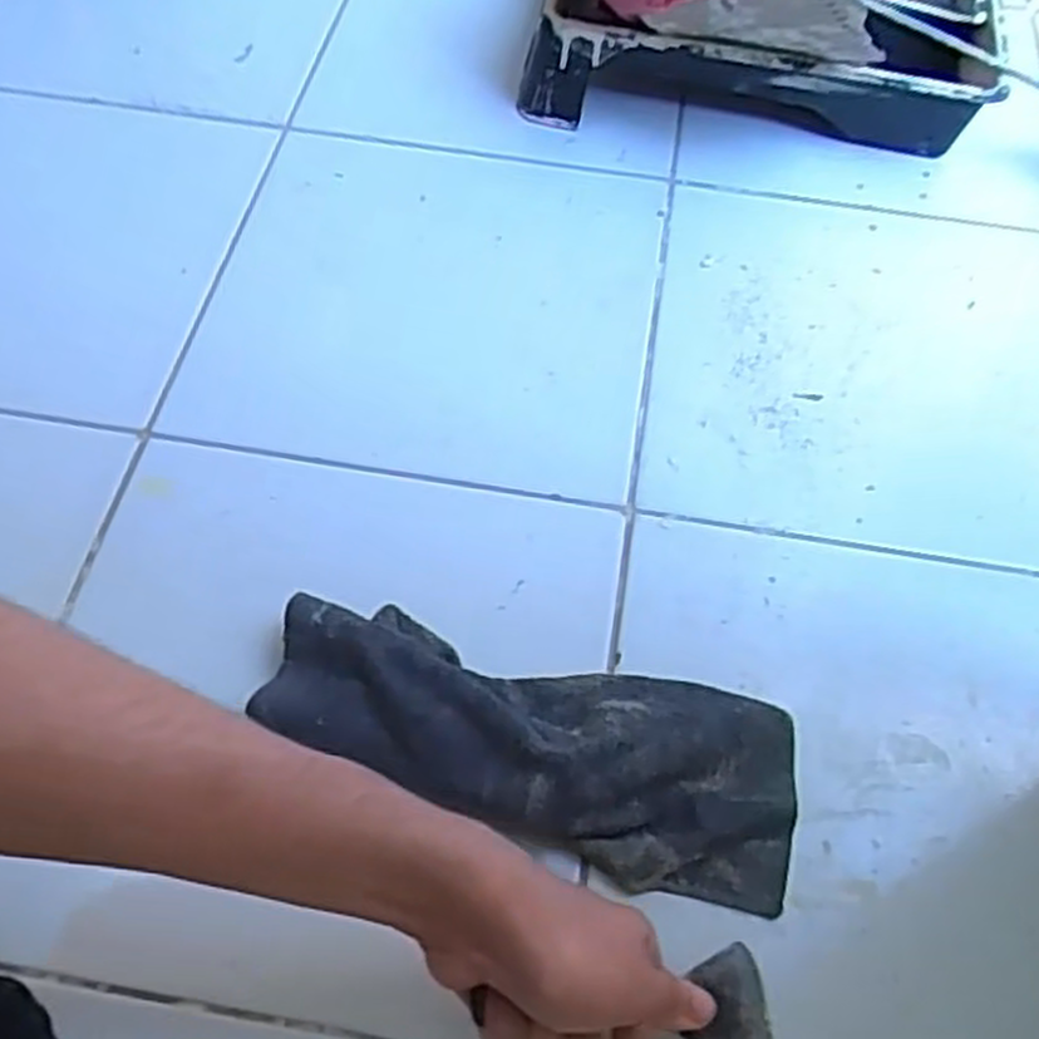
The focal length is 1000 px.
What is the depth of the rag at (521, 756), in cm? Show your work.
Edge pixels: (260, 688), (796, 823)
Real span ≈ 27.2 cm
Span in the image = √((796 − 260)² + (823 − 688)²) = 553 px
Distance from the camera = focal length × real span ÷ span in the image = 1000 × 27.2 ÷ 553 = 49.2 cm
